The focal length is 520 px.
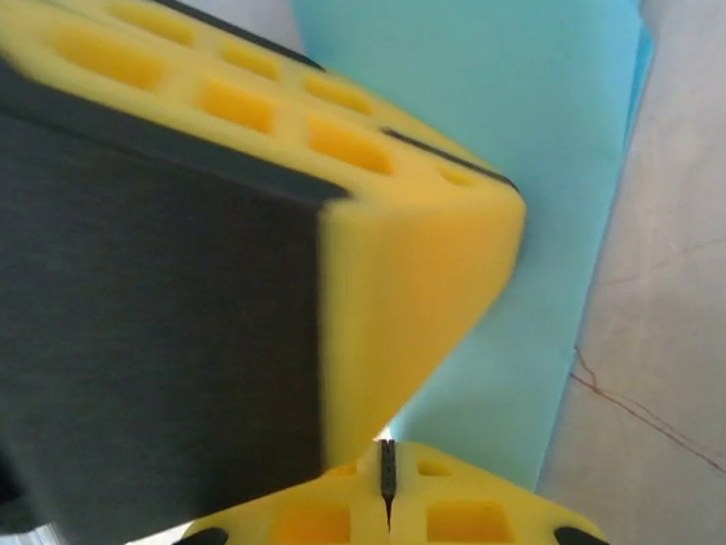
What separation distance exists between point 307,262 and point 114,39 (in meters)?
0.028

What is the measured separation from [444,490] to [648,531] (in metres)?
0.031

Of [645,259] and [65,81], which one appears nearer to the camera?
[65,81]

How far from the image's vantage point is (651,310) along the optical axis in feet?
0.225

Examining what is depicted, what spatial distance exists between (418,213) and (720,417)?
0.051 meters

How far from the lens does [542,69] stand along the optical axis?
0.231ft

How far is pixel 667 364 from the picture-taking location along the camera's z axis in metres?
0.068

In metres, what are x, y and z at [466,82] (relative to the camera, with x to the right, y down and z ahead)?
(0.016, -0.028, 0.077)

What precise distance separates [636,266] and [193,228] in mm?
58

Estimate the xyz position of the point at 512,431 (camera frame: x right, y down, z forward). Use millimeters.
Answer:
(25, 27, 85)

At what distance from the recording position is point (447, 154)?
71 mm

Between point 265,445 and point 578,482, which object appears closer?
point 265,445

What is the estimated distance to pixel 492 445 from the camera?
88 millimetres

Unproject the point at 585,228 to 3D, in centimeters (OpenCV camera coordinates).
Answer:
(3.1, -0.6, 7.2)

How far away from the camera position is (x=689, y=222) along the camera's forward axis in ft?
0.209

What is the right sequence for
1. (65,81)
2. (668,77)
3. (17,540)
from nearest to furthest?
(65,81) < (668,77) < (17,540)

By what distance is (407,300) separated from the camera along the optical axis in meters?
0.051

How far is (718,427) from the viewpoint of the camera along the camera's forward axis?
0.065m

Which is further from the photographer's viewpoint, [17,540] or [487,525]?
[17,540]

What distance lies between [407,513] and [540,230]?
0.044m

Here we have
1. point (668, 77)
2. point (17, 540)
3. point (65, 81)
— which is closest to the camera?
point (65, 81)

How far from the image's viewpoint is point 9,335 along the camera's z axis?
0.041 meters

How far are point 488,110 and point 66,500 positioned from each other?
0.071 meters
